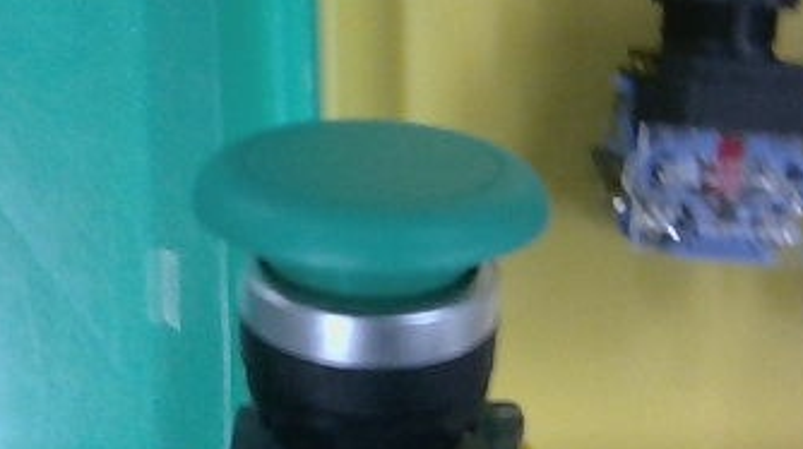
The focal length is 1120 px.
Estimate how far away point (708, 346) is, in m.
0.235
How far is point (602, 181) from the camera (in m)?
0.233
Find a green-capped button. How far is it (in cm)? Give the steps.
Position in the image: (366, 210)
Opposite edges: (198, 211), (546, 211)
Span in pixels = 546 - 198 = 348 px
Real span ≈ 3.7 cm
Depth = focal length × real span / span in pixels = 1120 × 3.7 / 348 = 11.9 cm
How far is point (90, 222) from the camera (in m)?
0.233
